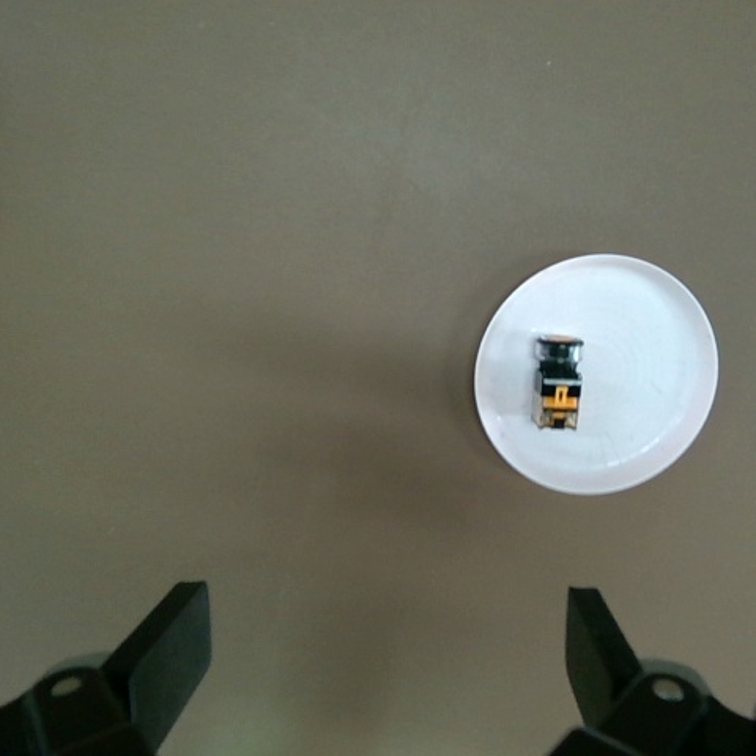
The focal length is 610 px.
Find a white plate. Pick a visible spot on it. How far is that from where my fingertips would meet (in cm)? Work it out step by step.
Where the fingertips would meet: pixel (393, 602), depth ≈ 16.4 cm
White plate: pixel (648, 363), depth ≈ 47.3 cm
Ahead = object depth − fingertip depth = 47.3 − 16.4 = 30.9 cm
Right of the fingertips ≈ 17.7 cm
Down from the fingertips ≈ -7.3 cm
Distance = √(ahead² + right² + down²) = √(30.9² + 17.7² + (-7.3)²) = 36.4 cm
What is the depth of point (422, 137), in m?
0.43
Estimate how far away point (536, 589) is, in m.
0.52
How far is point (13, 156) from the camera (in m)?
0.43
